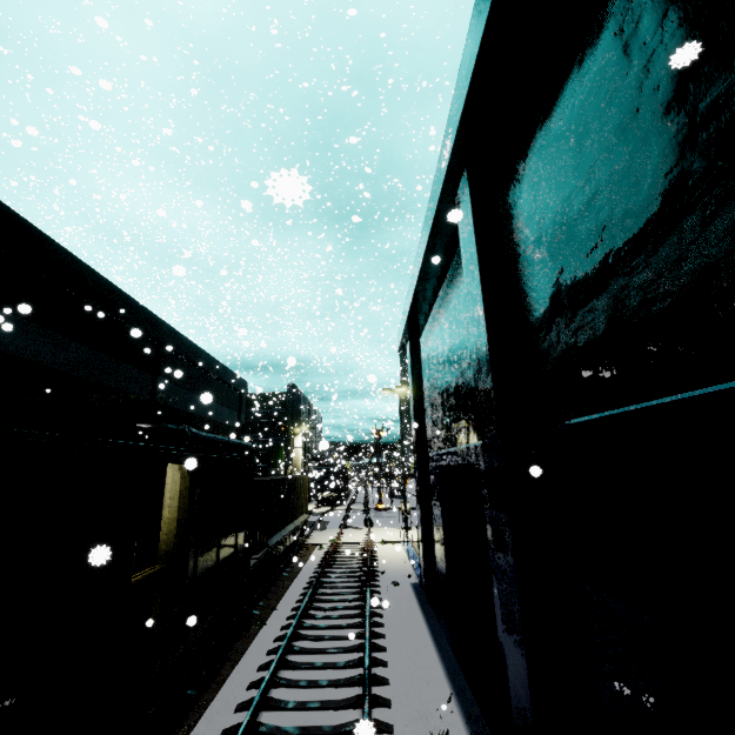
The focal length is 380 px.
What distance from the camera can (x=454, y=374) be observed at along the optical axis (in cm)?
1062

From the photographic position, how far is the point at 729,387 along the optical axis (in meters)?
2.65

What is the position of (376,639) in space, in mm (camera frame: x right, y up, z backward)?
(253, -7326, -10220)

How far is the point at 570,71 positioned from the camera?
14.6ft

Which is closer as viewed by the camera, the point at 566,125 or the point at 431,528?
the point at 566,125

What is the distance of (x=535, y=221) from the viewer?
5459 millimetres

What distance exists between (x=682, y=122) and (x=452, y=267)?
761 cm

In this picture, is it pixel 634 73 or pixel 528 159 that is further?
pixel 528 159

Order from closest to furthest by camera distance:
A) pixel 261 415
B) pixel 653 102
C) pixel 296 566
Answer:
pixel 653 102 → pixel 296 566 → pixel 261 415

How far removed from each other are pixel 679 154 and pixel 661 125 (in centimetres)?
38

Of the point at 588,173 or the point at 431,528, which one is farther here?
the point at 431,528

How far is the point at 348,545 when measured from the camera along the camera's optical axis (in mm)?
23256

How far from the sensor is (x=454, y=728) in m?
6.86

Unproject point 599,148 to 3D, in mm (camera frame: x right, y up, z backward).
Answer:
(2449, 2315, -3979)

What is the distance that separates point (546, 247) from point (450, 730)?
27.4ft

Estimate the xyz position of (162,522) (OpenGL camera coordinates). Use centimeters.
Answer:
(-668, -506, -1227)

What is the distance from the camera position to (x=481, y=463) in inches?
330

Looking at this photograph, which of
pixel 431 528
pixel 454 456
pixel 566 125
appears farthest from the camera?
pixel 431 528

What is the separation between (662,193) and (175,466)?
14.0 meters

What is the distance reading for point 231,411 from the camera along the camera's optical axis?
990 inches

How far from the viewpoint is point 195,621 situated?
741cm

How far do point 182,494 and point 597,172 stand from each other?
44.7 feet

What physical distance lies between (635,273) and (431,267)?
752 centimetres
